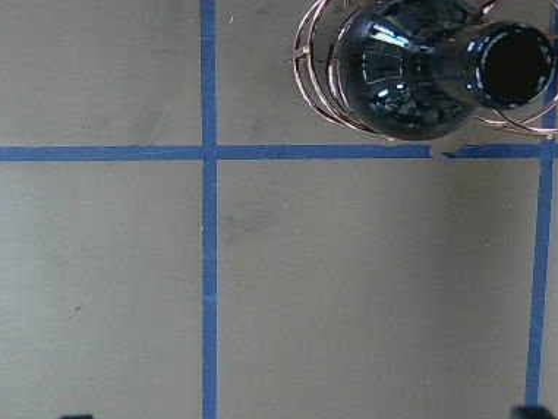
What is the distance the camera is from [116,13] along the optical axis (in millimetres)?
440

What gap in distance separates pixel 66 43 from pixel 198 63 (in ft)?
0.29

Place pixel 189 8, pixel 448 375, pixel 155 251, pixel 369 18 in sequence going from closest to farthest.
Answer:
pixel 369 18 < pixel 189 8 < pixel 155 251 < pixel 448 375

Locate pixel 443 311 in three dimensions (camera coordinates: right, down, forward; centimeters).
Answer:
(11.8, 7.3, 49.8)

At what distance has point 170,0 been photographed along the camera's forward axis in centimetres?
44.1

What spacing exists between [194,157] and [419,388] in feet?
0.77

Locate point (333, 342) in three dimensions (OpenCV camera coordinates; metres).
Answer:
(0.039, 0.095, 0.495)

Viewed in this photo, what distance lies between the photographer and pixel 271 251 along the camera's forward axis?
18.87 inches

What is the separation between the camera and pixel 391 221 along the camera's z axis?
1.583ft

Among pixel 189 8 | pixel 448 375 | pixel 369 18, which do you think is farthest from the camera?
pixel 448 375

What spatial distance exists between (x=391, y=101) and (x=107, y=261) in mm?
257

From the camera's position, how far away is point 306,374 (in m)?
0.50

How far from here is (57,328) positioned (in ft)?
1.56

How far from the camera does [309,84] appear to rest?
46.0cm

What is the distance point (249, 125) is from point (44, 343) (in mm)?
211

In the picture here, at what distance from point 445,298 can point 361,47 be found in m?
0.25

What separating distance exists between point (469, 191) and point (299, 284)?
5.39 inches

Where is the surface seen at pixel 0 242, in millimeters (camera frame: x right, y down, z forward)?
(-192, 23, 462)

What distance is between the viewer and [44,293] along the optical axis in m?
0.47

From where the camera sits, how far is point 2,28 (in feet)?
1.43

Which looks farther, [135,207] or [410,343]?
[410,343]

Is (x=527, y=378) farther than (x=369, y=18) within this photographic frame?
Yes
